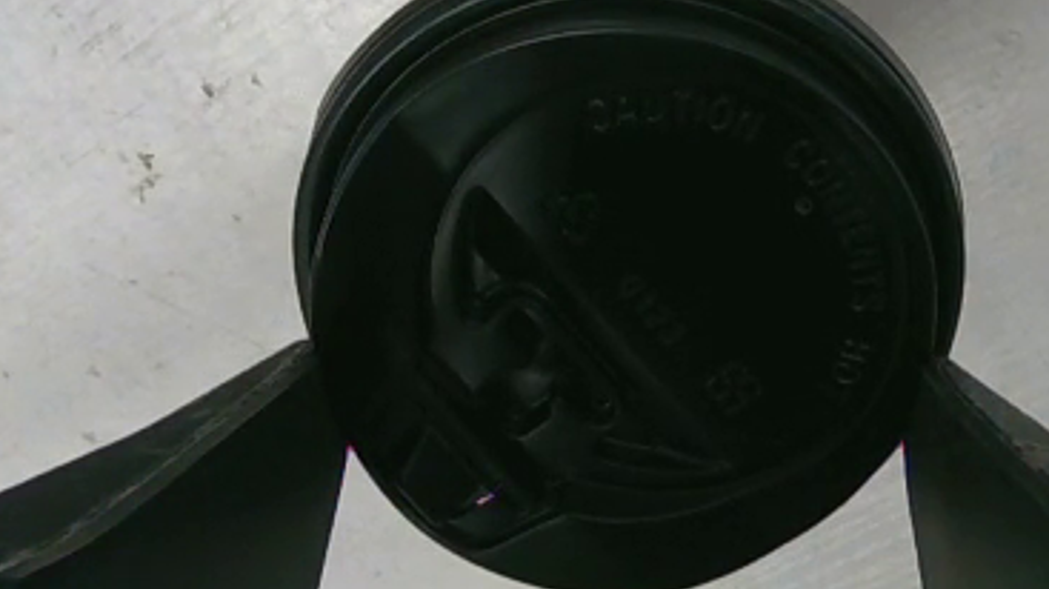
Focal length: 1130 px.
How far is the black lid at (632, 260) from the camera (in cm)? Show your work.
Actual size: about 8.0 cm
Opposite edges: (319, 350), (951, 170)
Apparent size = sqrt((951 - 319)^2 + (350 - 170)^2) = 657 px
Distance = focal length * actual size / apparent size = 1130 * 8.0 / 657 = 13.8 cm
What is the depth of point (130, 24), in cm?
24.4
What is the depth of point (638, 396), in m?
0.141
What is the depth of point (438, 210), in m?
0.131
